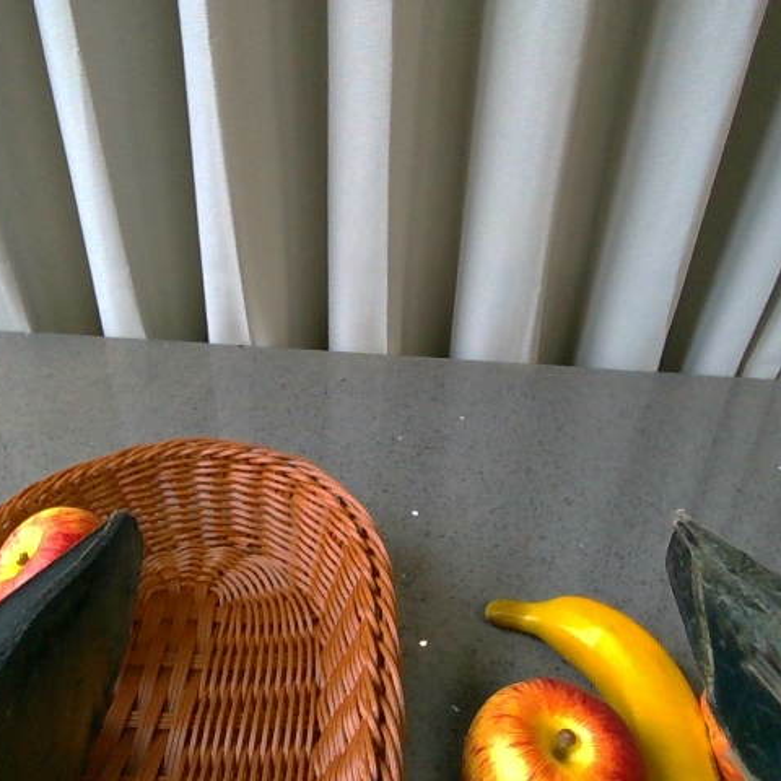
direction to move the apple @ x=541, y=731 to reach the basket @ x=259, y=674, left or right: left
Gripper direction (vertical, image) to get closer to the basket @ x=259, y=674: down.
